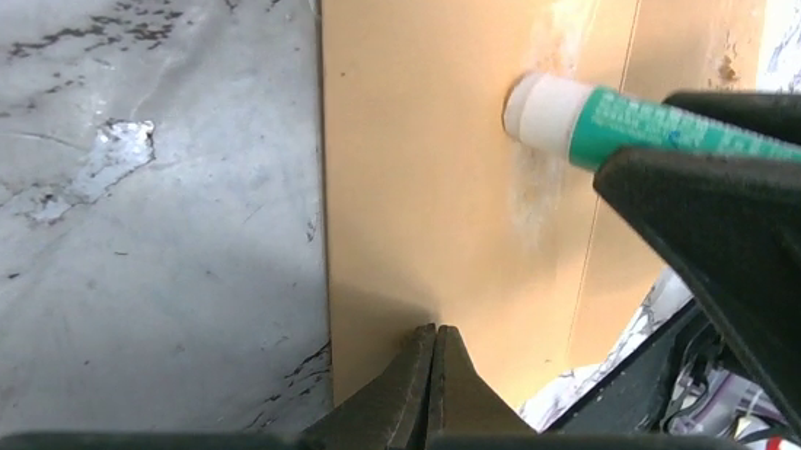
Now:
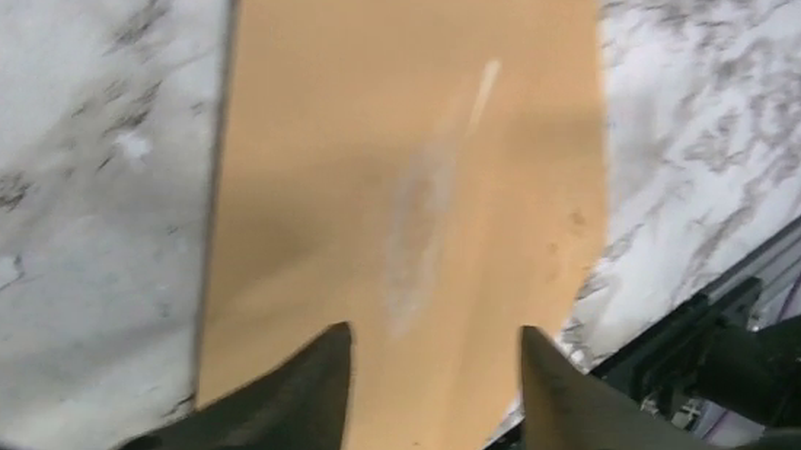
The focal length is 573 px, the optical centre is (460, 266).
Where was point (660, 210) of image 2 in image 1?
hidden
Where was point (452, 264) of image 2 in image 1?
[583, 205]
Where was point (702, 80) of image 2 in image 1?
[788, 31]
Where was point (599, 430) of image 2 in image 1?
on the gripper
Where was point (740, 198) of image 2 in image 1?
hidden
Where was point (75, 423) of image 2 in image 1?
[190, 384]
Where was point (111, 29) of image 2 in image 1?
out of view
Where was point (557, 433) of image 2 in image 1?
on the gripper
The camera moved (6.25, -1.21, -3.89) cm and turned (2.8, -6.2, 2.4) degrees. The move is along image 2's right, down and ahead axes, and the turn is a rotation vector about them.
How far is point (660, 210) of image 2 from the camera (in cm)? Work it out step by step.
Match in image 1: hidden, so can't triangulate
Depth ≈ 33.9 cm
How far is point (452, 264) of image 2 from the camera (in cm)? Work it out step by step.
Match in image 1: (583, 205)
Lens distortion: small
With the camera's turn undone = (583, 205) rotated by (-2.8, 6.2, -2.4) degrees = (647, 225)
Disparity in x = 647 - 452 = 195 px
Pixels from centre = 647 - 460 = 187 px
Depth = (focal length × move right - pixels from centre × move ahead) / disparity = (573 × 6.25 - 187 × (-3.89)) / 195 = (3581.25 - (-727.43)) / 195 = 4308.68 / 195 = 22.1 cm
